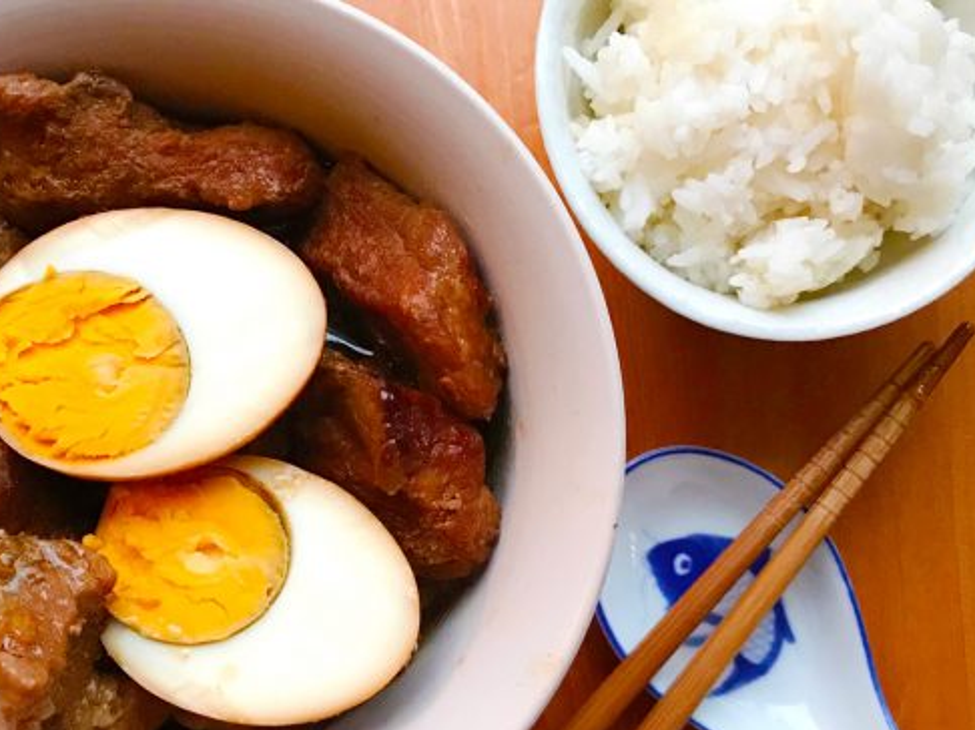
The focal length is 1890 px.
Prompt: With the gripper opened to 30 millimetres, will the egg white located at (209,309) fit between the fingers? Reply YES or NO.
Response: NO.

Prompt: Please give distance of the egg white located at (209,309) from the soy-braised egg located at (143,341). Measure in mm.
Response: About 11 millimetres.

